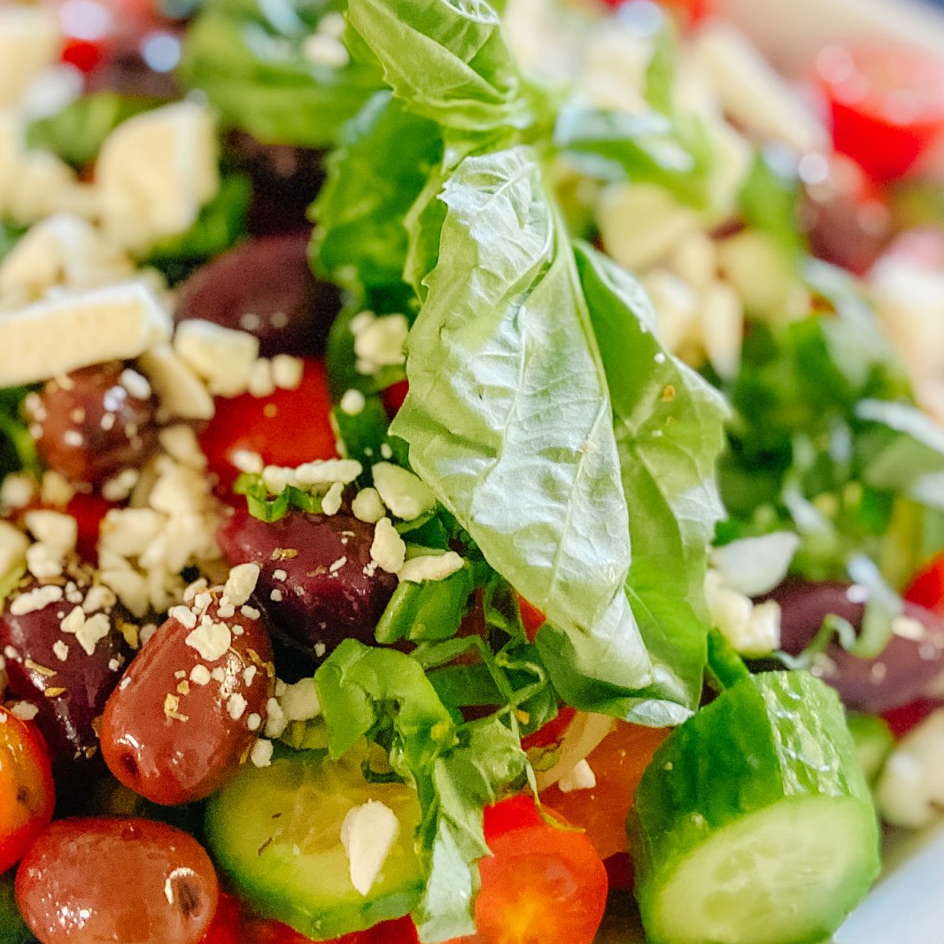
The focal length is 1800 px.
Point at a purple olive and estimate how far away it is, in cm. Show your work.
Position in the image: (65, 656)
Edges: (58, 576), (73, 760)
Apparent span = sqrt((73 - 58)^2 + (760 - 576)^2) = 185 px
Actual span: about 2.1 cm
Distance from the camera = focal length * actual span / apparent span = 1800 * 2.1 / 185 = 20.4 cm
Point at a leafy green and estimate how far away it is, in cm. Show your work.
Position in the image: (568, 441)
Edges: (466, 160), (665, 721)
Apparent span = sqrt((665 - 466)^2 + (721 - 160)^2) = 595 px
Actual span: about 6.5 cm
Distance from the camera = focal length * actual span / apparent span = 1800 * 6.5 / 595 = 19.7 cm
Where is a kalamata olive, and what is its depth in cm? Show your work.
Position in the image: (190, 703)
Edges: (140, 793), (244, 607)
Apparent span = sqrt((244 - 140)^2 + (793 - 607)^2) = 213 px
Actual span: about 2.4 cm
Distance from the camera = focal length * actual span / apparent span = 1800 * 2.4 / 213 = 20.3 cm
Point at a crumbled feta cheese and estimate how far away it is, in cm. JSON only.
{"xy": [67, 333], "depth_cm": 22.8}
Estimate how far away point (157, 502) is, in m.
0.226
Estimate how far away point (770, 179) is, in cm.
28.3
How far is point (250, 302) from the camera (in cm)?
23.9
